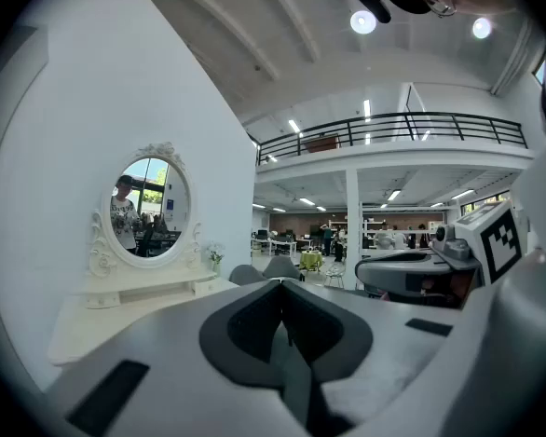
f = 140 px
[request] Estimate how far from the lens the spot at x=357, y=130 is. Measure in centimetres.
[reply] ~293.5 cm
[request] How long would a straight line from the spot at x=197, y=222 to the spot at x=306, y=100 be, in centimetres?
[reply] ~451.6 cm
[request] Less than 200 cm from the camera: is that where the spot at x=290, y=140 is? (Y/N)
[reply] N
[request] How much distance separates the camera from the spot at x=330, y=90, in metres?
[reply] ~2.850 m
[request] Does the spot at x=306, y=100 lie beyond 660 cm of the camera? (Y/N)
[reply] N
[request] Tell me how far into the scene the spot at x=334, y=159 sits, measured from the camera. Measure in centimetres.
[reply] ~278.4 cm
